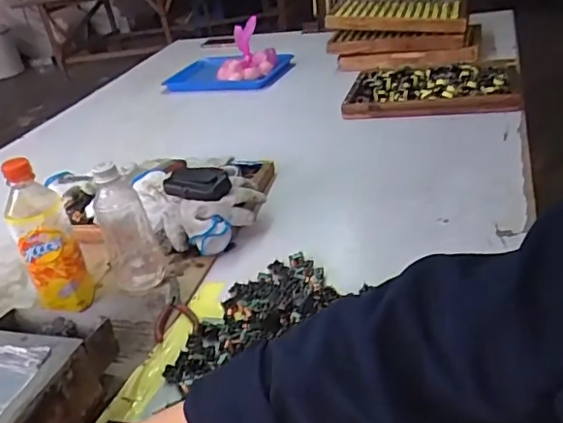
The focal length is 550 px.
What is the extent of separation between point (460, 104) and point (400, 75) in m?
0.172

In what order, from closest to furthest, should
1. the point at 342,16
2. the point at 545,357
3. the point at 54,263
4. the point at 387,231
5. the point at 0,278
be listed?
1. the point at 545,357
2. the point at 54,263
3. the point at 387,231
4. the point at 0,278
5. the point at 342,16

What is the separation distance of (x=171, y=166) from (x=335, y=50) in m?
0.633

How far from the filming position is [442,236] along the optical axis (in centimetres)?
72.7

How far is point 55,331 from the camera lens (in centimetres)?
58.3

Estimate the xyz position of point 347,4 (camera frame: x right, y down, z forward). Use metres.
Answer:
(0.168, -0.527, 1.386)

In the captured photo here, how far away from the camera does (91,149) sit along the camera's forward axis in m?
1.481

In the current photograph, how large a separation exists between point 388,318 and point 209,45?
67.29 inches

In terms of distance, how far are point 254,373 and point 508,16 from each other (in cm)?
154.3

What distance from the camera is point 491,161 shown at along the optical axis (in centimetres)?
88.5

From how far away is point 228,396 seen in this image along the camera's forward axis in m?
0.324

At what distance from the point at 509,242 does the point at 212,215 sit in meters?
0.395

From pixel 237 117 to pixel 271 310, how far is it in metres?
0.880

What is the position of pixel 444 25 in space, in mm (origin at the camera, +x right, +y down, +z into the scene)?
(383, -437, 1277)

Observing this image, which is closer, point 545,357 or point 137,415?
point 545,357

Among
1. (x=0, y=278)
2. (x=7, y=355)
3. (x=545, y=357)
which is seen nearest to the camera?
(x=545, y=357)

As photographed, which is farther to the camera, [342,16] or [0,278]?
[342,16]

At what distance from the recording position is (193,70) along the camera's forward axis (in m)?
1.582

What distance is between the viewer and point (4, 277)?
0.855m

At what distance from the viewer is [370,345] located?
299mm

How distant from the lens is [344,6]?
1.396 m

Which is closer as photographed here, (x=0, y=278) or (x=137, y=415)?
(x=137, y=415)

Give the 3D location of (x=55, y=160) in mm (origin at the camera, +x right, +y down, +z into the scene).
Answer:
(-612, -138, 1495)
